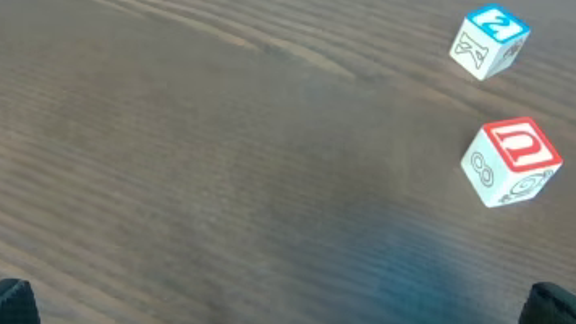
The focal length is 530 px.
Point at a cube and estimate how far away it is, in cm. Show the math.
Pixel: (494, 33)
Edges: (468, 69), (509, 11)
Apparent size = √((509 − 468)² + (69 − 11)²) = 71 px
Actual size ≈ 4.2 cm
Depth = focal length × actual size / apparent size = 530 × 4.2 / 71 = 31.4 cm
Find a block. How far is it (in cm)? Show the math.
Pixel: (513, 161)
Edges: (472, 185), (546, 136)
Apparent size = √((546 − 472)² + (185 − 136)²) = 89 px
Actual size ≈ 4.2 cm
Depth = focal length × actual size / apparent size = 530 × 4.2 / 89 = 25.0 cm
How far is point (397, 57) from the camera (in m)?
0.331
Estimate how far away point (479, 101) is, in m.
0.313
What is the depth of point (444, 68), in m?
0.328
